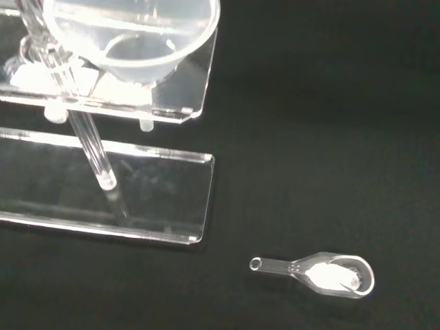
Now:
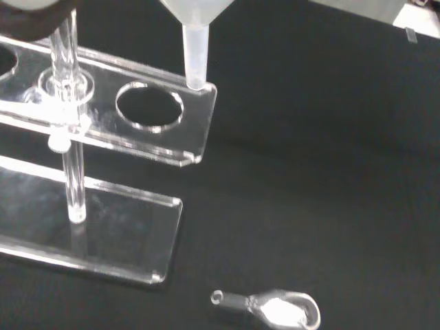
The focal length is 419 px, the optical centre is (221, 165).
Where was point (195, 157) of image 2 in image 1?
[195, 112]
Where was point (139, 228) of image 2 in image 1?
[172, 189]
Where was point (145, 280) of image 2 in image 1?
[182, 241]
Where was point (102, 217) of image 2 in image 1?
[134, 181]
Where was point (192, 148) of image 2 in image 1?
[192, 102]
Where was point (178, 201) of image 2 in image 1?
[209, 156]
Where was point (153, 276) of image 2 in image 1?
[190, 238]
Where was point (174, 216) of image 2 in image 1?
[207, 174]
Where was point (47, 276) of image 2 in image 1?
[85, 246]
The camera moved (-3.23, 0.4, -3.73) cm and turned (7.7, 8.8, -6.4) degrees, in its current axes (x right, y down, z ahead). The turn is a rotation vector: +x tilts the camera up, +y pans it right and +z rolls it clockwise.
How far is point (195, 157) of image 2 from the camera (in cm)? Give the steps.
Match in image 1: (195, 112)
Lens distortion: small
Corrected for the turn = (195, 112) rotated by (-7.7, -8.8, 6.4) degrees = (133, 162)
Parallax in x = 133 − 195 = -62 px
Pixels from centre = 133 − 221 = -88 px
Depth = (focal length × move right − pixels from centre × move ahead) / parallax = (419 × (-3.23) − (-88) × (-3.73)) / (-62) = (-1353.37 − 328.24) / (-62) = -1681.61 / (-62) = 27.1 cm
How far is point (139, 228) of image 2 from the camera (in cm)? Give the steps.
Match in image 1: (172, 189)
Lens distortion: small
Corrected for the turn = (172, 189) rotated by (-7.7, -8.8, 6.4) degrees = (98, 238)
Parallax in x = 98 − 139 = -41 px
Pixels from centre = 98 − 221 = -123 px
Depth = (focal length × move right − pixels from centre × move ahead) / parallax = (419 × (-3.23) − (-123) × (-3.73)) / (-41) = (-1353.37 − 458.79) / (-41) = -1812.16 / (-41) = 44.2 cm
